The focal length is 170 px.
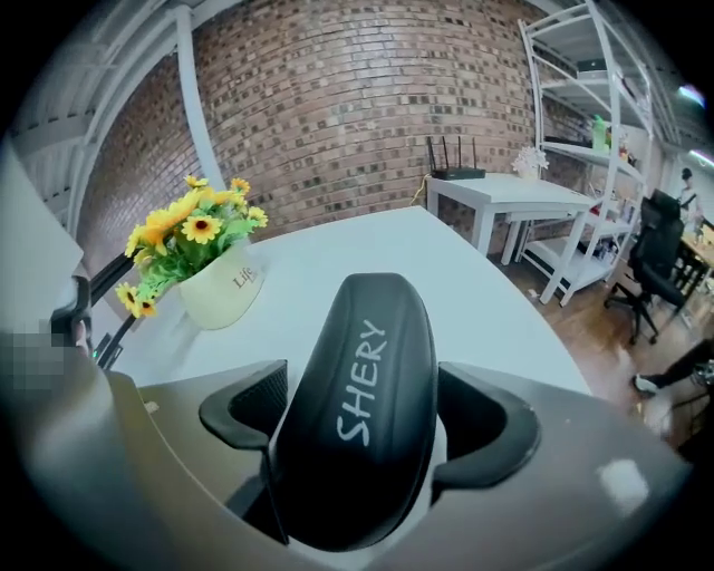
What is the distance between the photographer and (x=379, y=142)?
0.761 meters

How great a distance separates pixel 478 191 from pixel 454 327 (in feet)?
1.918

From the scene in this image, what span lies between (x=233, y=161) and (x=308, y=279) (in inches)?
45.11

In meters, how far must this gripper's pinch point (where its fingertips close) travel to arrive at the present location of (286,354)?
0.072

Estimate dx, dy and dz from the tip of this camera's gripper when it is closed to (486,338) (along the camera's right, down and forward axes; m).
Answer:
(0.112, -0.007, 0.007)

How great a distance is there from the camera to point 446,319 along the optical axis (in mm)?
138

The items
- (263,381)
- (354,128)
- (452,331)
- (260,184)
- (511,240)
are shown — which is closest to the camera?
(263,381)

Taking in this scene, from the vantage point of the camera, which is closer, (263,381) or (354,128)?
(263,381)

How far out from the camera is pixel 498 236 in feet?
3.519

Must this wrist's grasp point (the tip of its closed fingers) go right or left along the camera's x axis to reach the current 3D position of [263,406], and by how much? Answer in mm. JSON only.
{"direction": "left", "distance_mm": 46}

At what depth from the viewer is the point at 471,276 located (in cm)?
17.1

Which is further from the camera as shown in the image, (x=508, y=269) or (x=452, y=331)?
(x=508, y=269)

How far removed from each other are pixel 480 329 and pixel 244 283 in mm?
273

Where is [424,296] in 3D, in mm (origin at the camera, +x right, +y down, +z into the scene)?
(68, 15, 165)

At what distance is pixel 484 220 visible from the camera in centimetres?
48.3

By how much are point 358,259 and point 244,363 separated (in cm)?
19.3

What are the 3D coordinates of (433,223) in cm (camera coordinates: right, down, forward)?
(14.3, -11.1, 29.5)

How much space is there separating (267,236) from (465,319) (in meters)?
1.266

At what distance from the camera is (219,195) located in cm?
16.2

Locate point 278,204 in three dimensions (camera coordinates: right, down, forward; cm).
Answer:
(-51.0, -49.5, 96.2)

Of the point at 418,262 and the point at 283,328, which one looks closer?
the point at 283,328

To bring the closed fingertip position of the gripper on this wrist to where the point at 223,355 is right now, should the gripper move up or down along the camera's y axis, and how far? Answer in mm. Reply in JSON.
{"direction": "down", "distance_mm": 30}

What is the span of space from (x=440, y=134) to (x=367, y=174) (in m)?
0.490

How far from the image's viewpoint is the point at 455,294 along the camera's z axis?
0.515 feet

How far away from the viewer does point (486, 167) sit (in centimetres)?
79.3

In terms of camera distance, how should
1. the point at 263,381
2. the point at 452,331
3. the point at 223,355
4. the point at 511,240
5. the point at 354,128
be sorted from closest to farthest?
1. the point at 263,381
2. the point at 452,331
3. the point at 223,355
4. the point at 354,128
5. the point at 511,240

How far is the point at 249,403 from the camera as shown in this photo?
2.52 inches
